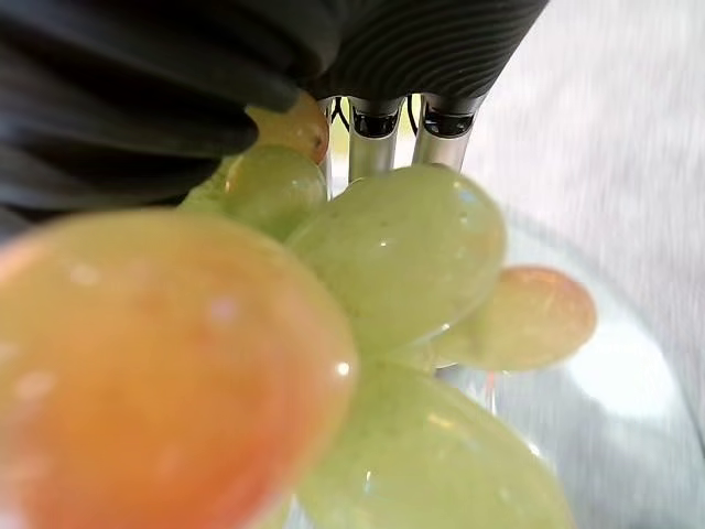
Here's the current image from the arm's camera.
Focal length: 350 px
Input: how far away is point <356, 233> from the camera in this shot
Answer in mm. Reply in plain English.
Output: Looking through the camera, point <356, 233> is about 79 millimetres away.
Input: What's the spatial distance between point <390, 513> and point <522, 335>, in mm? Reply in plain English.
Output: Point <390, 513> and point <522, 335> are 71 millimetres apart.
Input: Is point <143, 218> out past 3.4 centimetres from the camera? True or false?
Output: True.
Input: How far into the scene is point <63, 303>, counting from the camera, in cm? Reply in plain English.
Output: The distance from the camera to point <63, 303> is 6.8 centimetres.
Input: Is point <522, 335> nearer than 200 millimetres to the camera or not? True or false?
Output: True.
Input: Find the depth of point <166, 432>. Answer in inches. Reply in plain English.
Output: Looking through the camera, point <166, 432> is about 2.3 inches away.
